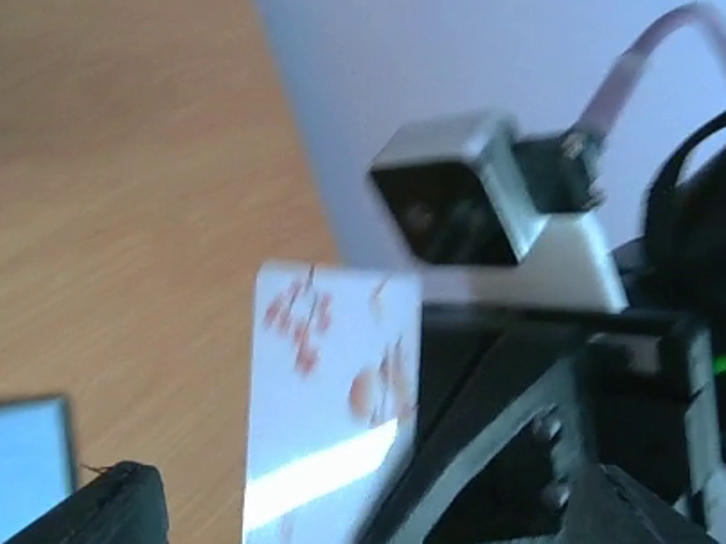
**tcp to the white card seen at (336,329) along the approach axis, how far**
About 0.066 m

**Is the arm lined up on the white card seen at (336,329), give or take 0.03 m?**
Yes

